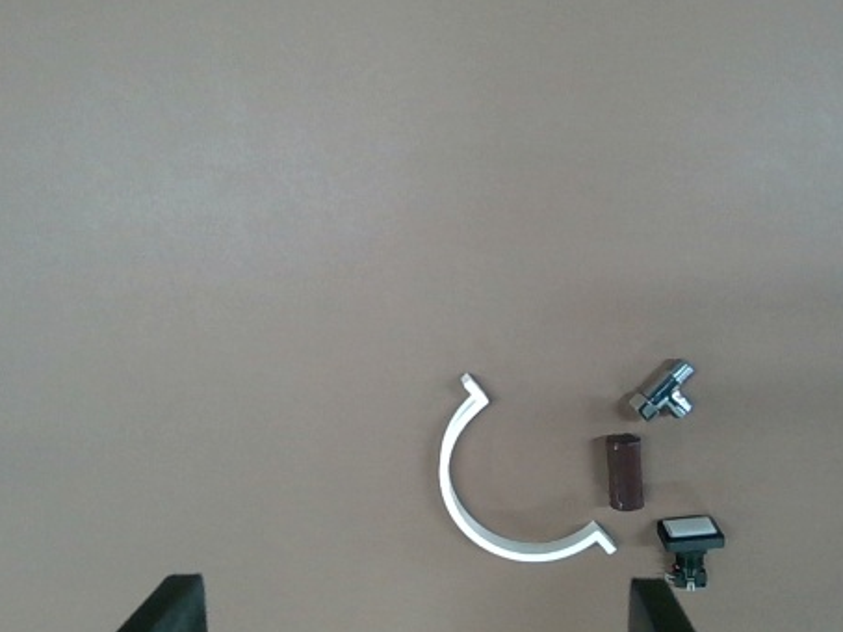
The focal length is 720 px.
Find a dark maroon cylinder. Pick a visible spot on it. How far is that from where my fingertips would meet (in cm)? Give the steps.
Where the fingertips would meet: pixel (417, 618), depth: about 16.4 cm
Dark maroon cylinder: pixel (624, 448), depth: about 60.7 cm
Ahead = object depth - fingertip depth = 60.7 - 16.4 = 44.3 cm
Right of the fingertips: about 14.7 cm
Down from the fingertips: about 2.4 cm
Distance = sqrt(ahead^2 + right^2 + down^2) = sqrt(44.3^2 + 14.7^2 + 2.4^2) = 46.7 cm
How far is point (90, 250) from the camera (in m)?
0.603
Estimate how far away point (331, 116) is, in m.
0.586
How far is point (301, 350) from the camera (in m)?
0.617
